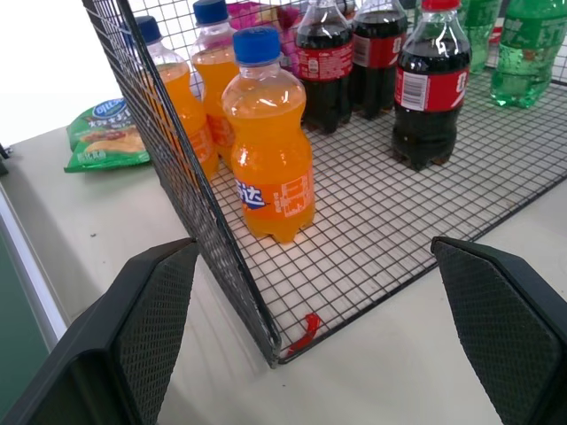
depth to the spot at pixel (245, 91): 22.1 cm
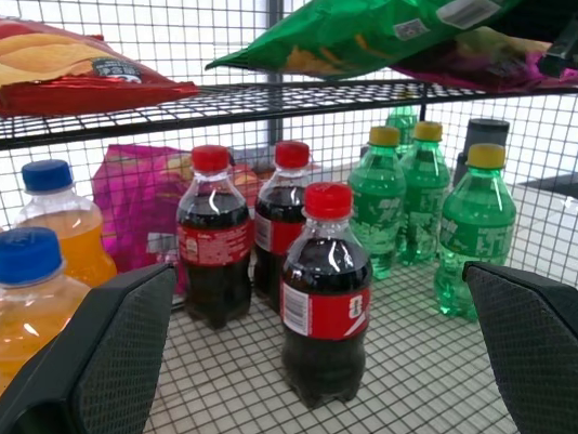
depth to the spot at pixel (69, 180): 28.2 cm
